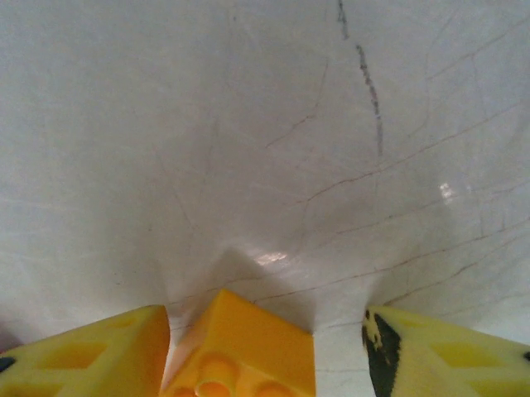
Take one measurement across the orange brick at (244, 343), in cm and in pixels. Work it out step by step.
Real size ≈ 3.6 cm
Opposite edges: (185, 343), (313, 343)
Size in the image = 313 - 185 = 128 px
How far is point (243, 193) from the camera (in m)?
0.076
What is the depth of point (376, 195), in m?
0.074
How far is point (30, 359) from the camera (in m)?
0.063
